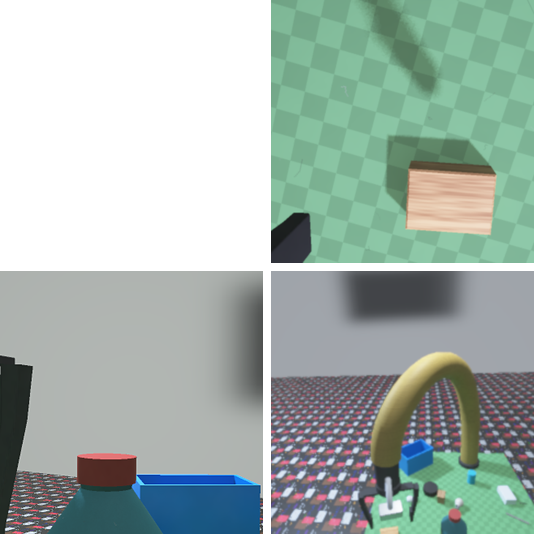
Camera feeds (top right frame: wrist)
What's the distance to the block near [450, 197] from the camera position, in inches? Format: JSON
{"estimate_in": 6.9}
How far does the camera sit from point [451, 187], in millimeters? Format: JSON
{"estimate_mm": 174}
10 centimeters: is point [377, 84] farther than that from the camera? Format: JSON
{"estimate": true}
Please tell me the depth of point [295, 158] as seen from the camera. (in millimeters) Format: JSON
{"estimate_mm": 206}
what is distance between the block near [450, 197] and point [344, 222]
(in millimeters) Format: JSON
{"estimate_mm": 82}
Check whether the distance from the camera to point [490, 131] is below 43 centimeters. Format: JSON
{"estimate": true}
